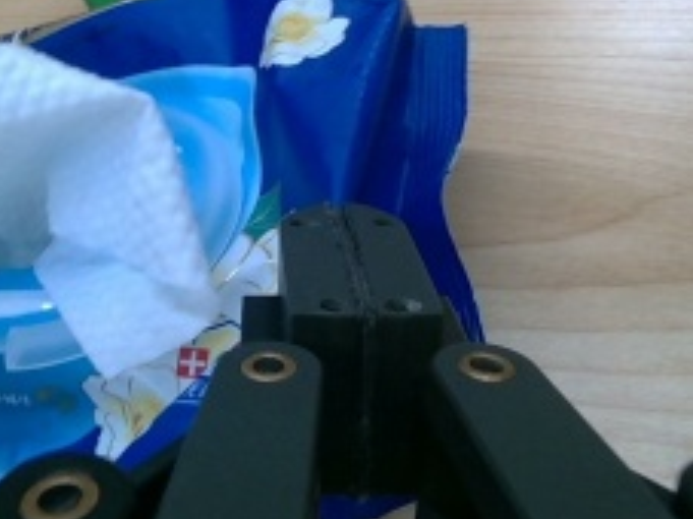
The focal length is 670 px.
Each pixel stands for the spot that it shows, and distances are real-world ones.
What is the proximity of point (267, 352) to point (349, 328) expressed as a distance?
1.0 centimetres

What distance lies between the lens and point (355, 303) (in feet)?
0.264

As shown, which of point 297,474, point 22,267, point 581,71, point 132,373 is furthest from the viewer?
point 581,71

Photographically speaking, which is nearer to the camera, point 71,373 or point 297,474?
point 297,474

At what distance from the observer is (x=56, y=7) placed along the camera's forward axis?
26.0 centimetres

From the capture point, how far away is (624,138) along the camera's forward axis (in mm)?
177

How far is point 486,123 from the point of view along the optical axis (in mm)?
188

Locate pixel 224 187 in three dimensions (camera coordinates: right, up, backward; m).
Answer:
(-0.030, 0.018, -0.162)

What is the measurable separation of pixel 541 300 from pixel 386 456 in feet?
0.281

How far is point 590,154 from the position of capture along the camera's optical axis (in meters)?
0.177

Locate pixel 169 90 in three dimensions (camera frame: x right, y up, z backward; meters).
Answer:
(-0.049, 0.047, -0.177)

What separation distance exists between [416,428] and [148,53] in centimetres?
14.1

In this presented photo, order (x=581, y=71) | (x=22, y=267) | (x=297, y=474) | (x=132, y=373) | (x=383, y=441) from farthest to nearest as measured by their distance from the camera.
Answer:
(x=581, y=71), (x=22, y=267), (x=132, y=373), (x=383, y=441), (x=297, y=474)

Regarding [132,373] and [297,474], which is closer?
[297,474]

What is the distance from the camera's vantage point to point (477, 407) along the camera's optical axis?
67 millimetres

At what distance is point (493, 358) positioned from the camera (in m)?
0.076

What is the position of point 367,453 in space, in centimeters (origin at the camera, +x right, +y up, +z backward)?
(0.2, -2.4, -8.3)

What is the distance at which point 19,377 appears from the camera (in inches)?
5.79

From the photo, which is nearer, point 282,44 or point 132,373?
point 132,373

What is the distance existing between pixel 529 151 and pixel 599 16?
0.182 feet

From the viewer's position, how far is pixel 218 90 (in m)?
0.172

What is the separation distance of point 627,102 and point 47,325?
0.524 ft

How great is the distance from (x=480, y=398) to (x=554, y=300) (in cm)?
9.6
